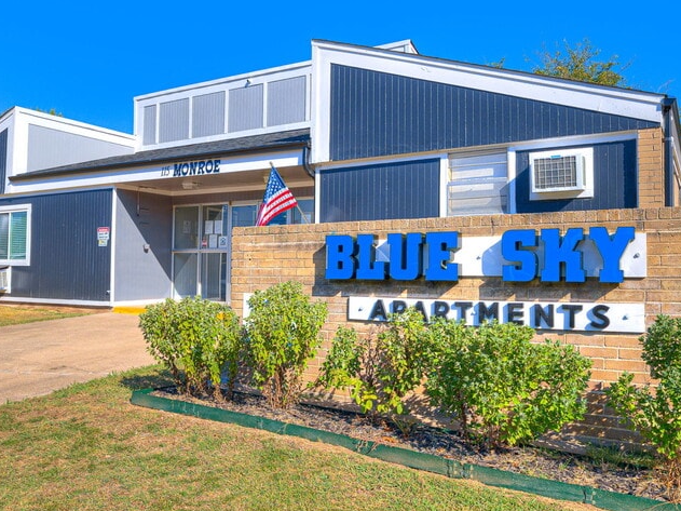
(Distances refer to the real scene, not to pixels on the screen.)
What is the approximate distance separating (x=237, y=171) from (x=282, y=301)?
807 centimetres

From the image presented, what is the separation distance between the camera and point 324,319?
6.36 m

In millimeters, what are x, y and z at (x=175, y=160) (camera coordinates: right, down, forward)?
(-3880, -2239, 14642)

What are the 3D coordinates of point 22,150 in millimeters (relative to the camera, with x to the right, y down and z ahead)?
(-9118, -3007, 17787)

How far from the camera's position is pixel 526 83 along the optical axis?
1006 cm

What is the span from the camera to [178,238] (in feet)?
58.6

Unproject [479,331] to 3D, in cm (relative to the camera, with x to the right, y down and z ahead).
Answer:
(109, 59, 495)

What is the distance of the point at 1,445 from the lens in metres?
5.31

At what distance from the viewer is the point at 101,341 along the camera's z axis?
36.3ft

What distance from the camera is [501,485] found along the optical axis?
436cm

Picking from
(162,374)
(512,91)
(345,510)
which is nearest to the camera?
(345,510)

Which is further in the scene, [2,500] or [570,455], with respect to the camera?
[570,455]

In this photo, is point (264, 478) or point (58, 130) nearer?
point (264, 478)

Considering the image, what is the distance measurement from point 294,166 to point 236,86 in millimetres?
5103

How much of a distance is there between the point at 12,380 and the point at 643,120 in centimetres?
927

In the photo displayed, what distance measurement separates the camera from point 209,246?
57.2 feet

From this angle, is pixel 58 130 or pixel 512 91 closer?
pixel 512 91

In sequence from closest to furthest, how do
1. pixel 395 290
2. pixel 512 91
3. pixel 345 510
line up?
pixel 345 510, pixel 395 290, pixel 512 91

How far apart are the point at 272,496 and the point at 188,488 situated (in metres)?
0.62

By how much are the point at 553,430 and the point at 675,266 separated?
164cm

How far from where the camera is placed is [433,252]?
5.97m

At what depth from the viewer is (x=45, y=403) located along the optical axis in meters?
6.71

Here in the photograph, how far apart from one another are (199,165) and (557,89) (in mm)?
8029
